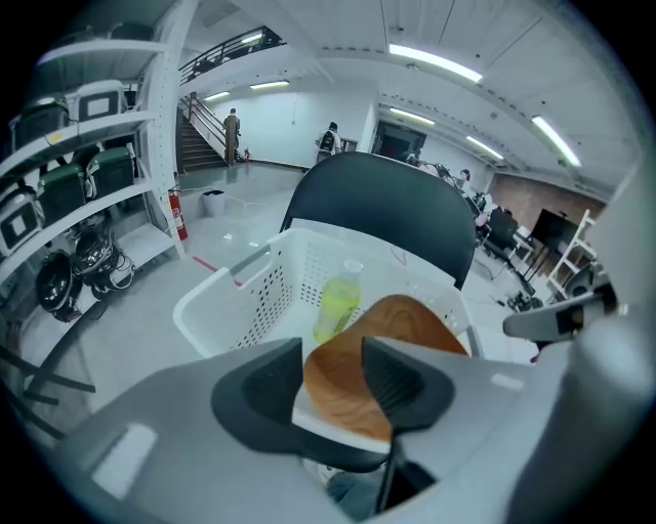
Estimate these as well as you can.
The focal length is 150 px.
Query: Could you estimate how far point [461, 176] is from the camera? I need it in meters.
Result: Around 2.624 meters.
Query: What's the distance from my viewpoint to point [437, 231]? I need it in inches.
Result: Its depth is about 11.6 inches.
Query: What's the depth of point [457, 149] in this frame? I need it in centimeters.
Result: Its depth is about 387.1 centimeters.
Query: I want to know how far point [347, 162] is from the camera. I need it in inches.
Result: Its depth is about 12.5 inches.
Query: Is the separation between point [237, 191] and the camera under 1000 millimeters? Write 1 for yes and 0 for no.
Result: 0
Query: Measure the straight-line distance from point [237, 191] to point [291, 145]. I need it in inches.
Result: roughly 95.1 inches
